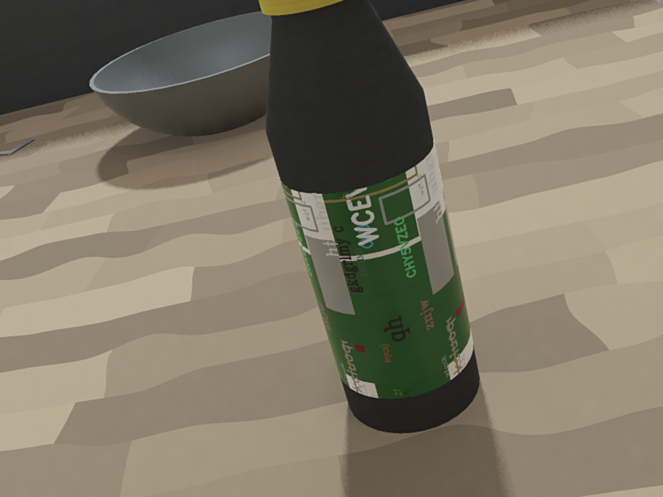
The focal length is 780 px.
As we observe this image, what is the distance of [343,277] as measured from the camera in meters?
0.23

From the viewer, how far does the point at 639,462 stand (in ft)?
0.73

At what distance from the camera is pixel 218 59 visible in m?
0.65

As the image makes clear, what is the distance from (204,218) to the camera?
0.44 meters

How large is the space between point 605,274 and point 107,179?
35.5 cm

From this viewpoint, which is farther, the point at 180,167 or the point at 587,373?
the point at 180,167

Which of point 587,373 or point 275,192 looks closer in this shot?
point 587,373

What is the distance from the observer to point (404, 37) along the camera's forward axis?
2.183 feet

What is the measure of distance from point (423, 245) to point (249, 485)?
0.318 ft

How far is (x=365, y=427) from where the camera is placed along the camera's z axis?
26.1 centimetres

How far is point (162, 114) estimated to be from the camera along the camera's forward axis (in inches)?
20.43

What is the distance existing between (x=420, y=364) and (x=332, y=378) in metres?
0.06

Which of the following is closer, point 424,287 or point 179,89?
point 424,287

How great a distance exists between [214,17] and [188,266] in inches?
18.13

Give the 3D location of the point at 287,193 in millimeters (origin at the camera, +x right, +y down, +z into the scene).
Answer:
(-13, -16, 226)

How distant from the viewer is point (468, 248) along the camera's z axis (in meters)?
0.34

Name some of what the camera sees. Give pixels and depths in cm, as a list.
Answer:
- bowl (188, 61): 64.6 cm

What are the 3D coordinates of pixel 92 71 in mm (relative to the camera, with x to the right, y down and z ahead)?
(-248, -184, 812)
